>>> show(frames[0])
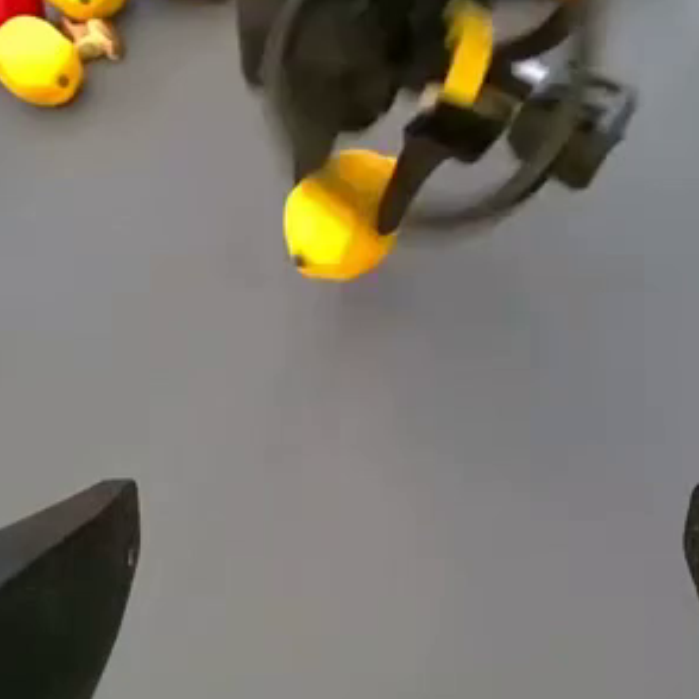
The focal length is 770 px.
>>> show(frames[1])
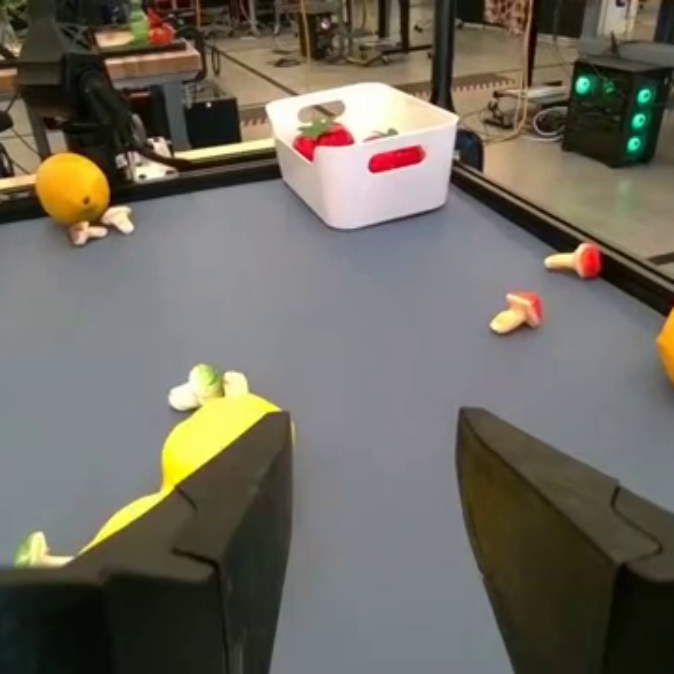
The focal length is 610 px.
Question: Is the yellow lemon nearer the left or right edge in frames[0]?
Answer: Left.

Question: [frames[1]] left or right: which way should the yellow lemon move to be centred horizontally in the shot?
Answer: Right.

